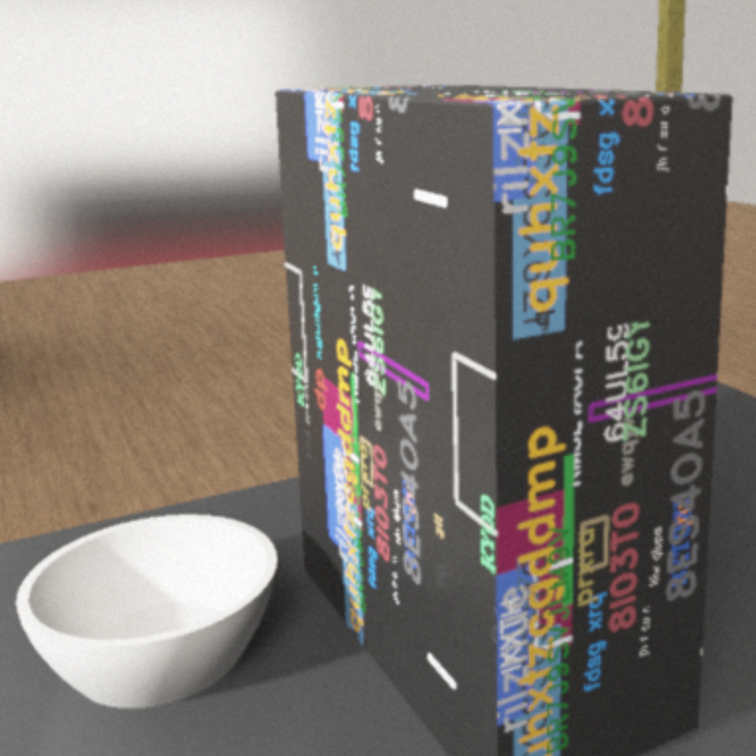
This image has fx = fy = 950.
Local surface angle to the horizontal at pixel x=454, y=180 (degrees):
90
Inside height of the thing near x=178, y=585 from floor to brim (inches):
1.1
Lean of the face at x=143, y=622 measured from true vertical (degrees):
90
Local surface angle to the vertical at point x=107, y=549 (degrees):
14
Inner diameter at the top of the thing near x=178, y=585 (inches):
3.0
